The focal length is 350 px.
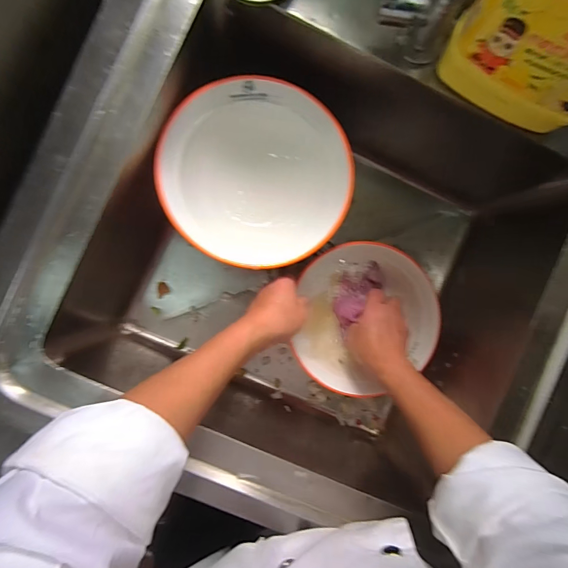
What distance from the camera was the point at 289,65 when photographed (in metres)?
0.52

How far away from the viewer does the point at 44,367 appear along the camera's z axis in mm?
336

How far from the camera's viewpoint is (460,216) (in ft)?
1.83

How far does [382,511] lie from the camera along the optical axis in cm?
38.2

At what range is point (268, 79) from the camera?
1.383ft

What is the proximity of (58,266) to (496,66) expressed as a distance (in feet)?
1.43

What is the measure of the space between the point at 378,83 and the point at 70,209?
470mm

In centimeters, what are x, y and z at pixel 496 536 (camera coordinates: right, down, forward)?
(15.7, 18.7, 26.3)

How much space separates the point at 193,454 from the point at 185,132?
346mm

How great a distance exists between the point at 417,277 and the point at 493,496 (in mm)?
286

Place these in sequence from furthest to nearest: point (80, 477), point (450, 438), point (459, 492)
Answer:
1. point (450, 438)
2. point (459, 492)
3. point (80, 477)

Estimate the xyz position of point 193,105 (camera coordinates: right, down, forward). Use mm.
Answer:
(-104, -204, 407)

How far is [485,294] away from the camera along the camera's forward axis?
0.51m

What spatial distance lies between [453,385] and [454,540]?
0.884 feet

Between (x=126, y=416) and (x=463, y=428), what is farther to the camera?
(x=463, y=428)

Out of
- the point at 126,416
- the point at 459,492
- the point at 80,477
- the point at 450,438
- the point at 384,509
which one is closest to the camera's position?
the point at 80,477

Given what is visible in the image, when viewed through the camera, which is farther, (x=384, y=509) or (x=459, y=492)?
(x=384, y=509)

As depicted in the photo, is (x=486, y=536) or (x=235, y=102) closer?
(x=486, y=536)

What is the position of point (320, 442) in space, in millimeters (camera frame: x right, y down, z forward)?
(57, 247, 554)

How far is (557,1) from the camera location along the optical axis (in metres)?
0.24

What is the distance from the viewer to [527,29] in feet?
0.89

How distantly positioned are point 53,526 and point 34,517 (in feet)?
0.04

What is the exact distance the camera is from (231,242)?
1.449ft
